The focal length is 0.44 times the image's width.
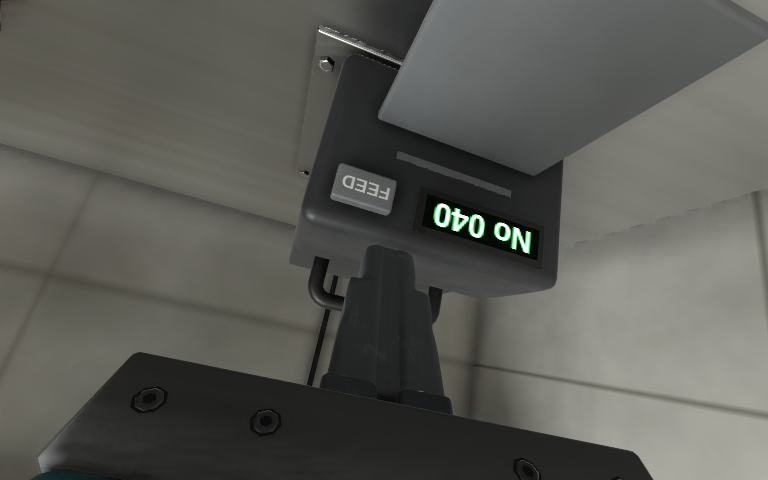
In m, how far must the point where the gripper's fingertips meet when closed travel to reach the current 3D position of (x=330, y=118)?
0.089

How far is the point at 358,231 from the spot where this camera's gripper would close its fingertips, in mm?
32

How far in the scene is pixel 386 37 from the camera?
19.4 cm

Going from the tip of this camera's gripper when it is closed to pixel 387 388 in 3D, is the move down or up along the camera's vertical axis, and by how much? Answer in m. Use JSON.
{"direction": "down", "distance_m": 0.018}

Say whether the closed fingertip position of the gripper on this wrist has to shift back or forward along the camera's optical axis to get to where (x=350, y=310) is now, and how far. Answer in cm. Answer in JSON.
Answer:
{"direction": "back", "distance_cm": 5.1}

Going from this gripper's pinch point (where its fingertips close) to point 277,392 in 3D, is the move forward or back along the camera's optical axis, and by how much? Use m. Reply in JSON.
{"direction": "back", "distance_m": 0.092}

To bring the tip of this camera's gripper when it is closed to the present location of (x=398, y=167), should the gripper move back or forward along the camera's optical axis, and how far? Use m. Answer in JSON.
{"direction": "forward", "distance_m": 0.034}

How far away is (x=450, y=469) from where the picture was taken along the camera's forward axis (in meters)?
0.056

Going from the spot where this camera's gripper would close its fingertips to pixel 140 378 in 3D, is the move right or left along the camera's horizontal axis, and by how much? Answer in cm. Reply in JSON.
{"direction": "left", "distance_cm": 3.8}

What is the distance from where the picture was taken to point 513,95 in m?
0.154

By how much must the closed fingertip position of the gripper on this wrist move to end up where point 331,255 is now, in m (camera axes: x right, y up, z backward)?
(-0.033, 0.006, -0.072)

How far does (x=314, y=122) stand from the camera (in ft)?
0.902

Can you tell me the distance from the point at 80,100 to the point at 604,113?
0.416 meters

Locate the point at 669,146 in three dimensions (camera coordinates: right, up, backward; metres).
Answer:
(0.185, 0.061, -0.230)

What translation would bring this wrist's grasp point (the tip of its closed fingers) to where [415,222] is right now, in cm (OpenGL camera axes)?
(1.6, 2.4, -2.8)

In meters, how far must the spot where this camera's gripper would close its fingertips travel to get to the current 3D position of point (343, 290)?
0.424

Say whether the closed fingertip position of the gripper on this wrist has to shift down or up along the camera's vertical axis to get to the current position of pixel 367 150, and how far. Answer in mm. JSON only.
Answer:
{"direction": "up", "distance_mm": 62}

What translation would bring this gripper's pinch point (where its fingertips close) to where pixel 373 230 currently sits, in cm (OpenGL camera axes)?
(-0.5, 2.0, -2.2)

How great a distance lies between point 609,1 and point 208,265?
0.534m

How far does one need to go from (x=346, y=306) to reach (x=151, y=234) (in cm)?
51.5
